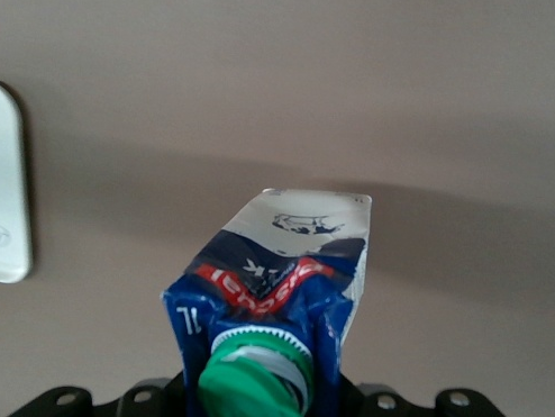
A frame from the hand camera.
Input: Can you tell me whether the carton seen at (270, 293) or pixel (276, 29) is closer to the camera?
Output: the carton seen at (270, 293)
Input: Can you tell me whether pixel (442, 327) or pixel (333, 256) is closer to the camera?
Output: pixel (333, 256)
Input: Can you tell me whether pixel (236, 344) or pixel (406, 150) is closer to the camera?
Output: pixel (236, 344)
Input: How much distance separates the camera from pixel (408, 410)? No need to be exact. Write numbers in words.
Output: one hundred seven millimetres
